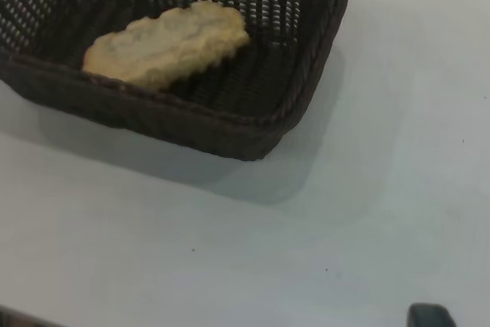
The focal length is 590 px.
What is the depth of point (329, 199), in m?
0.498
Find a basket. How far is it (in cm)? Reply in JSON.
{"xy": [287, 105], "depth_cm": 42.3}
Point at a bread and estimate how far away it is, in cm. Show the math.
Pixel: (167, 43)
Edge pixels: (152, 19), (179, 79)
Apparent span = √((179 - 152)² + (79 - 19)²) = 66 px
Physical span ≈ 6.1 cm
Depth = focal length × physical span / apparent span = 590 × 6.1 / 66 = 54.5 cm
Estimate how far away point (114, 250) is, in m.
0.470
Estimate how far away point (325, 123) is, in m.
0.539
